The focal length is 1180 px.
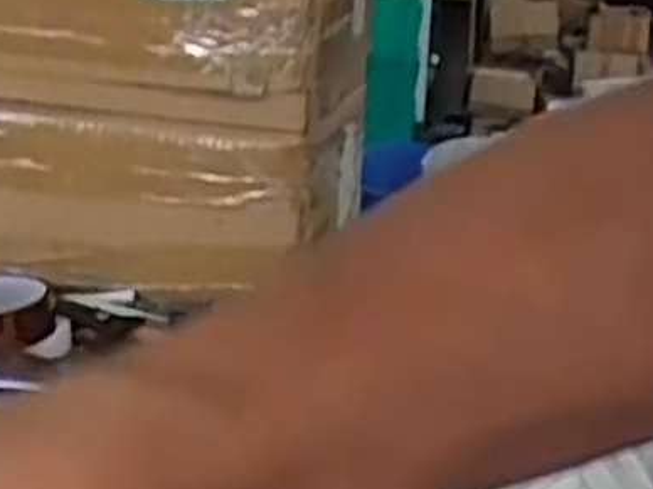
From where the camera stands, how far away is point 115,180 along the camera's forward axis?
3.547ft

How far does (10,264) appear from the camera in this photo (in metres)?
1.11

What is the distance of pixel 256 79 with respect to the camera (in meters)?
1.03

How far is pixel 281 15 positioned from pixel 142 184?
7.79 inches

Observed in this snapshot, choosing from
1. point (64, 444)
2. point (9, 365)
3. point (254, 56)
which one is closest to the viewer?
point (64, 444)

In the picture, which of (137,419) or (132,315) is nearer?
(137,419)

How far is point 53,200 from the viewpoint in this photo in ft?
3.58

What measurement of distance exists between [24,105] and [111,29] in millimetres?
110

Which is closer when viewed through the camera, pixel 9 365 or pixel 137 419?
pixel 137 419

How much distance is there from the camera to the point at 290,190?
105.0 cm

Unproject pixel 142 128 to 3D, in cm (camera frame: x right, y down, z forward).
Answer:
(-16.2, -10.2, 107.0)

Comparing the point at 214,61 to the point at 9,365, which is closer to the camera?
the point at 9,365

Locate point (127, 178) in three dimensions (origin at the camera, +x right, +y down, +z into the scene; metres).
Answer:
(-0.177, -0.058, 1.081)

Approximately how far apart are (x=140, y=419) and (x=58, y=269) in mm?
968

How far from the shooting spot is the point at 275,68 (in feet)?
3.37

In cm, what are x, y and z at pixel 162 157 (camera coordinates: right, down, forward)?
(-14.5, -7.7, 107.2)

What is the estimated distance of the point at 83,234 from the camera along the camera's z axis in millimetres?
1094

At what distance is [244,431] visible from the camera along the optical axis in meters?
0.18

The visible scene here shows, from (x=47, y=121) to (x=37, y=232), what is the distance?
0.335ft

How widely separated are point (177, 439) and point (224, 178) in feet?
2.94

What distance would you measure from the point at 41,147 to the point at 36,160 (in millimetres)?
13

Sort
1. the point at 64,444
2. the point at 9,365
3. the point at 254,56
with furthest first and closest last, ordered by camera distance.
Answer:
the point at 254,56 → the point at 9,365 → the point at 64,444

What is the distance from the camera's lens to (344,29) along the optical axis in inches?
47.82
